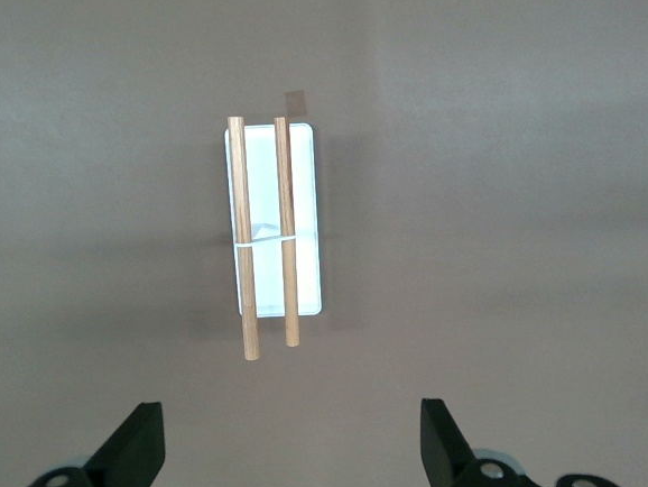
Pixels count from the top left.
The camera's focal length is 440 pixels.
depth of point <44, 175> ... 52.8 cm
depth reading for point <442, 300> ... 57.1 cm
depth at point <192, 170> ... 53.2 cm
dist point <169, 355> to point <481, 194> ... 45.5 cm
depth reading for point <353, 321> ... 57.3 cm
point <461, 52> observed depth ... 51.7 cm
